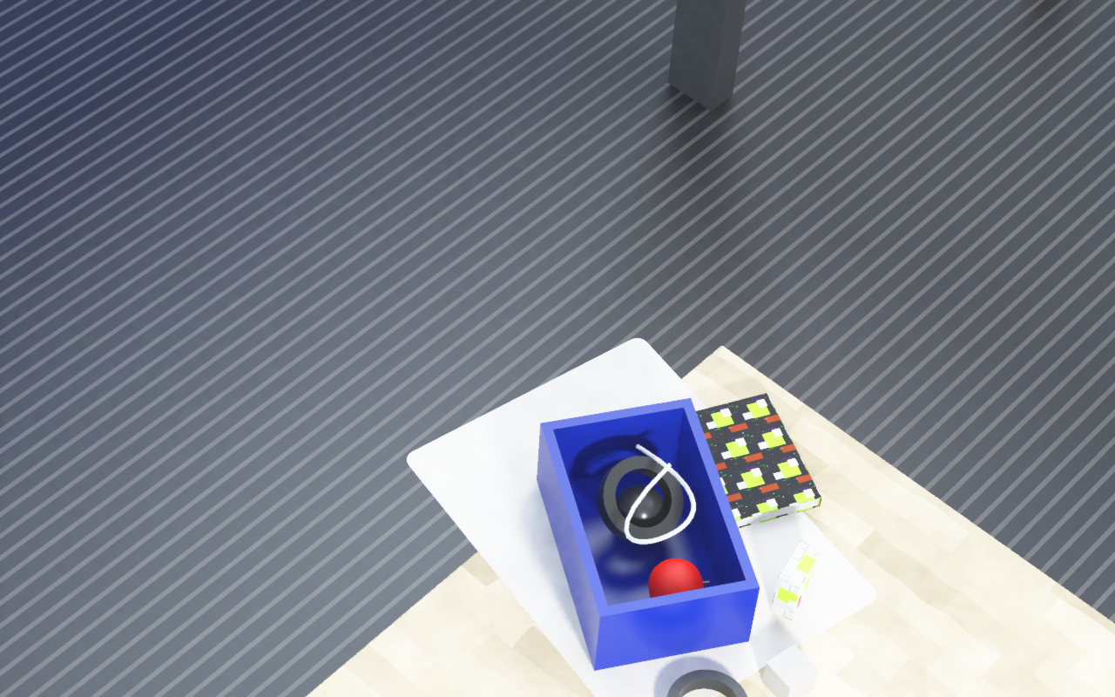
(1) Less than 1 m from the camera: is that where the block at <790, 673> is?
a) No b) Yes
Solution: a)
(2) Which object, the surface at <694, 111> or the surface at <725, 513>, has more distance to the camera?
a) the surface at <725, 513> b) the surface at <694, 111>
Solution: b)
(3) What's the straight distance from the book at <757, 461> over to the block at <790, 673>?
a) 0.18 m b) 0.34 m
Solution: b)
(4) For this image, determine the depth of the book at <757, 461>.
a) 3.02 m b) 1.94 m
Solution: a)
(5) Given the surface at <690, 461> and the surface at <807, 83>, return the one closer to the camera.
a) the surface at <690, 461> b) the surface at <807, 83>
Solution: a)
